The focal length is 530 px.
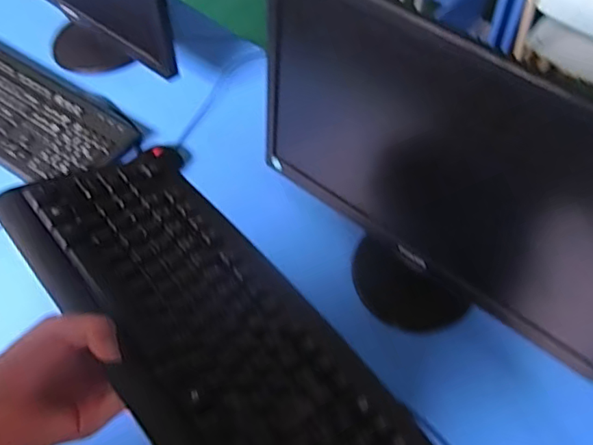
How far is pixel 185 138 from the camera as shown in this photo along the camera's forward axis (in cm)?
82.3

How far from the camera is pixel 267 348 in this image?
0.408m

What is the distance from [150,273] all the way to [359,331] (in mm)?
331

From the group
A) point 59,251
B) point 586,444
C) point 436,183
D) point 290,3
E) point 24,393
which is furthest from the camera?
point 436,183

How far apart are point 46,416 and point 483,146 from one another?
68.6cm

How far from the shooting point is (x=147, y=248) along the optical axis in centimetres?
45.2

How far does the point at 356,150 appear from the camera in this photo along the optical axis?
828 mm

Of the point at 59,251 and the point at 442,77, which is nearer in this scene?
the point at 59,251

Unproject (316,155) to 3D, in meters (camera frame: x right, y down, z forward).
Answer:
(0.034, -0.105, 0.823)

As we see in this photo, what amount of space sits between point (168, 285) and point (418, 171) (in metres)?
0.526

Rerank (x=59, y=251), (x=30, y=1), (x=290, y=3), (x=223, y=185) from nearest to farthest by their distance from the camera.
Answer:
1. (x=59, y=251)
2. (x=290, y=3)
3. (x=223, y=185)
4. (x=30, y=1)

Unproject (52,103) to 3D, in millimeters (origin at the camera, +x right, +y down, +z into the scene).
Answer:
(-370, -184, 854)

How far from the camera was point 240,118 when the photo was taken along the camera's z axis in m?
0.824

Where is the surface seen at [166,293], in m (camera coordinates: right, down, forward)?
(-0.099, 0.054, 0.425)

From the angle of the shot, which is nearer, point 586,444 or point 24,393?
point 24,393

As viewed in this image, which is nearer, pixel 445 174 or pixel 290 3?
pixel 290 3

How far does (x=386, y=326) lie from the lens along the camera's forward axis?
67.3 cm

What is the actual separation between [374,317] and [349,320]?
33 millimetres

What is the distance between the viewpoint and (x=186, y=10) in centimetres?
101.0

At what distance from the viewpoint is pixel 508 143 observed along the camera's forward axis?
2.628 ft

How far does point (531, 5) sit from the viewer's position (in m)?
1.211

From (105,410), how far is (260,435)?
0.108 metres

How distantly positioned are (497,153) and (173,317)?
23.90 inches
